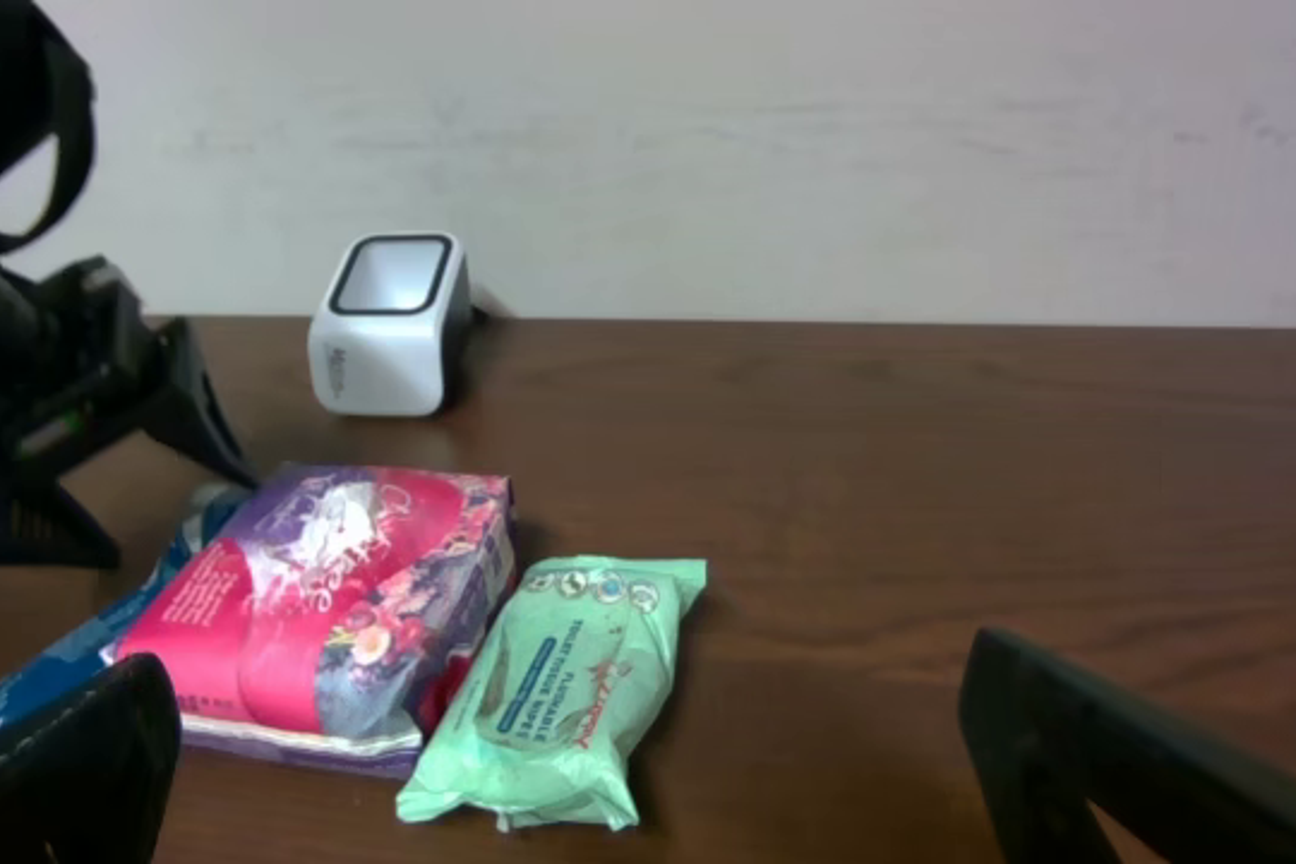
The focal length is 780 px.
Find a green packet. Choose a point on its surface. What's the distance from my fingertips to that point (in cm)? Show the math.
Where the fingertips would meet: at (550, 714), depth ≈ 9.5 cm
Green packet: at (562, 694), depth ≈ 26.6 cm
Forward = object depth - fingertip depth = 26.6 - 9.5 = 17.1 cm
Right of the fingertips ≈ 0.4 cm
Down from the fingertips ≈ 5.6 cm
Straight-line distance = √(forward² + right² + down²) = √(17.1² + 0.4² + 5.6²) = 18.0 cm
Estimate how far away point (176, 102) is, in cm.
58.5
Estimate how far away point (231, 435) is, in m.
0.326
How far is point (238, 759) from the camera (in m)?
0.290
